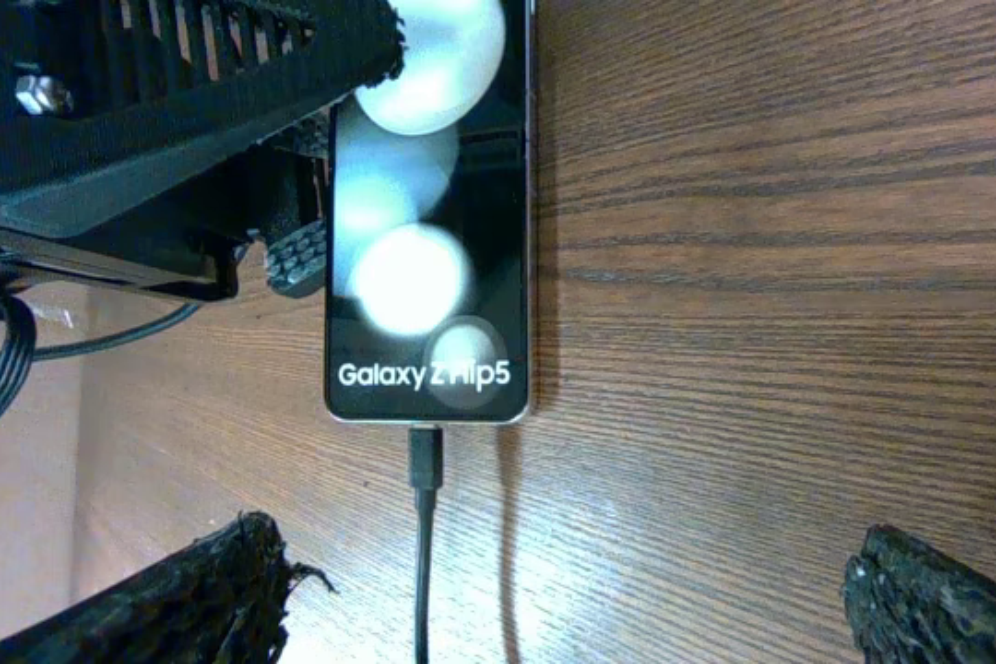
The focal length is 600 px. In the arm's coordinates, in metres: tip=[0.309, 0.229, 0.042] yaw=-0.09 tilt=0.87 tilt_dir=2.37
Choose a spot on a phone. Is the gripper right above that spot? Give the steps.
Phone: pixel (430, 155)
Going straight down, the gripper lands at: (734, 500)
Offset right in the image ≈ -0.085 m
Offset up in the image ≈ 0.093 m
Image right, in the arm's axes = (cos(yaw), sin(yaw)) = (cos(-0.09), sin(-0.09)) = (0.996, -0.090)
Image up, in the arm's axes = (-sin(yaw), cos(yaw)) = (0.090, 0.996)
Move = offset right · image right + offset up · image up = -0.085 · (0.996, -0.090) + 0.093 · (0.090, 0.996) = (-0.076, 0.100) m
Target = tip + move = (0.309, 0.229) + (-0.076, 0.100) = (0.233, 0.329) m
Length of the move = √((-0.076)² + 0.100²) = 0.126 m
Lined up (within 0.02 m)? 0.126 ≥ 0.02, so no
